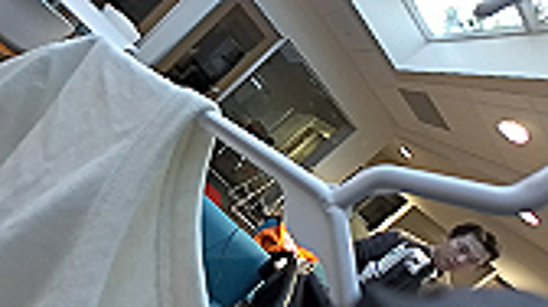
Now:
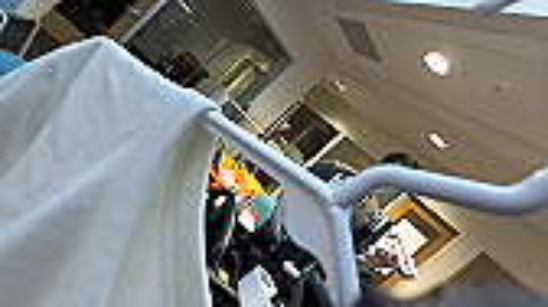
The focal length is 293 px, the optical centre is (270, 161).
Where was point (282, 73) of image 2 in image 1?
[344, 140]
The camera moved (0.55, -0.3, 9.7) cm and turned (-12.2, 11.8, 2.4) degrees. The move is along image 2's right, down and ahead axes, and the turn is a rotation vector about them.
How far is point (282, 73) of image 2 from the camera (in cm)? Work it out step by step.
Match in image 1: (344, 140)
Lens distortion: small
Without the rotation = (344, 140) rotated by (12.2, -11.8, -2.4) degrees = (281, 75)
Disparity in y = 75 - 73 = 2 px, too small to triangulate
Depth ≈ 396.1 cm
